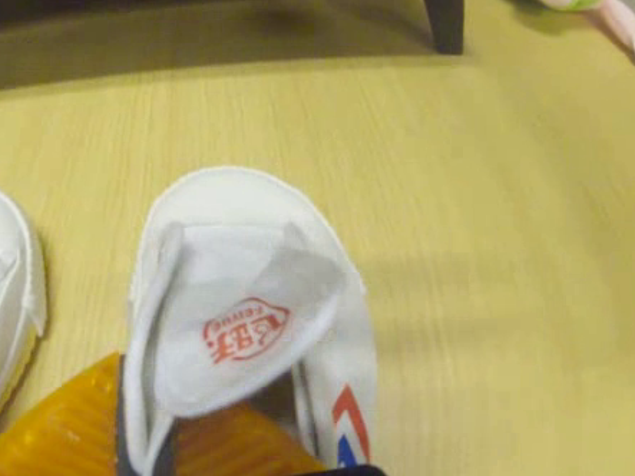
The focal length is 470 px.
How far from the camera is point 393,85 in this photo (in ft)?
0.92

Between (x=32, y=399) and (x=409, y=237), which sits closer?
(x=32, y=399)

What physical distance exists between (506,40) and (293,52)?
18.7 centimetres

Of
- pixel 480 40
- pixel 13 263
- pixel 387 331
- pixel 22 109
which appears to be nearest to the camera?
pixel 13 263

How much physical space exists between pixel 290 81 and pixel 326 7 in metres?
0.11

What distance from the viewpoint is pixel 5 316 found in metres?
0.14

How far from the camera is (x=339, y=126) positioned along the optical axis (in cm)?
25.6

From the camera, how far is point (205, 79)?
10.66 inches

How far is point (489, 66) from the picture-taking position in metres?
0.30

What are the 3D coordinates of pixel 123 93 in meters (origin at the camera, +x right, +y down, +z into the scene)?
(-0.119, -0.104, 0.259)

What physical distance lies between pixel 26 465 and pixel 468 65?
1.127 feet

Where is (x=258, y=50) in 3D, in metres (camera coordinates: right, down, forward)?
(-0.033, -0.144, 0.291)

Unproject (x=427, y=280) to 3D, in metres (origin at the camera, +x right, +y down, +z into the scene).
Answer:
(0.053, 0.023, 0.210)

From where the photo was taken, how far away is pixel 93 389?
114 millimetres

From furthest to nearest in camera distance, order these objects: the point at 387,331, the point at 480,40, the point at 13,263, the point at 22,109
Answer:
the point at 480,40 > the point at 22,109 > the point at 387,331 > the point at 13,263

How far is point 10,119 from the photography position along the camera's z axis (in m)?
0.24

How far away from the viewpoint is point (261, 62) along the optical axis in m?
0.28

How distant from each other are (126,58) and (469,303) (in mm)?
278

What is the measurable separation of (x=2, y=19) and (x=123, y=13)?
0.432 feet

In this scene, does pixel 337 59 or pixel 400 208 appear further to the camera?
pixel 337 59

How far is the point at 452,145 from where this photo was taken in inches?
10.12

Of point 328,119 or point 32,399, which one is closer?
point 32,399

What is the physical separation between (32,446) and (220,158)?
0.615 feet
